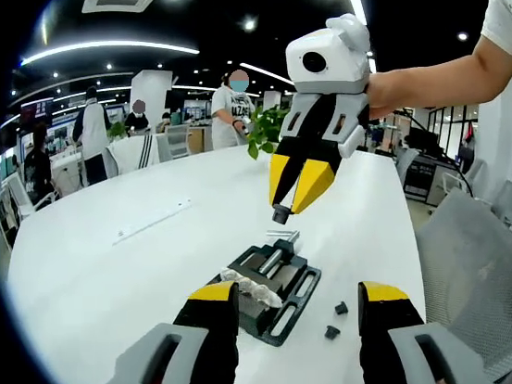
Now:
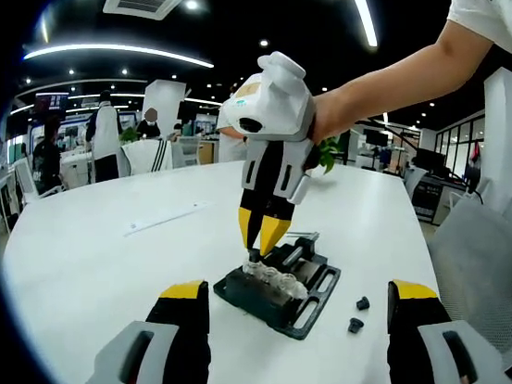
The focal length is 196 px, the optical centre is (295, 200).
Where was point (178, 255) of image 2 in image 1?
[163, 262]
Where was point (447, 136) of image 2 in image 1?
[440, 115]
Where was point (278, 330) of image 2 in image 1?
[256, 338]
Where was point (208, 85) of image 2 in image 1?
[195, 71]
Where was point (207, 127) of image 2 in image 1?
[197, 113]
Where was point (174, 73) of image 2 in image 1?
[160, 62]
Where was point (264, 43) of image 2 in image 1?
[249, 25]
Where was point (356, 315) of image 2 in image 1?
[333, 322]
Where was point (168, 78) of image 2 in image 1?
[154, 67]
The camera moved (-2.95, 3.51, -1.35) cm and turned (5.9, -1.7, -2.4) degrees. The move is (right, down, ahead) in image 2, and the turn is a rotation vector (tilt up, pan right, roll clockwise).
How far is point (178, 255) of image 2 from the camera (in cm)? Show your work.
Match in image 1: (163, 262)
Lens distortion: too large to triangulate
Depth by eye ≈ 29.7 cm
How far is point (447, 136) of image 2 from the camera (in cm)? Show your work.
Match in image 1: (440, 115)
Lens distortion: too large to triangulate
Depth by eye ≈ 431.2 cm
